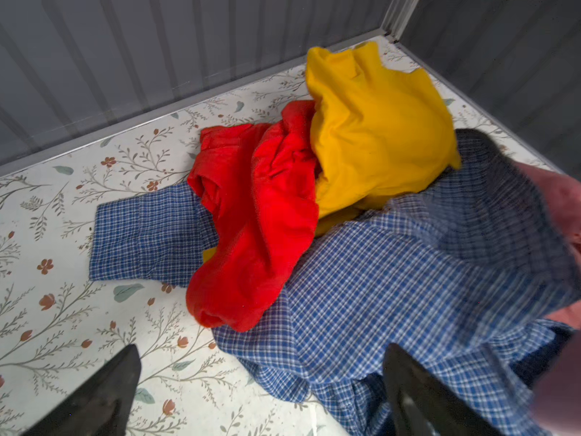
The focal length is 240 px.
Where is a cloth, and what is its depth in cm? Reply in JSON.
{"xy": [382, 128], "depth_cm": 21.8}
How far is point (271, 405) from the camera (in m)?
0.240
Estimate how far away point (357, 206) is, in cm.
27.9
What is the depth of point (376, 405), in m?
0.224
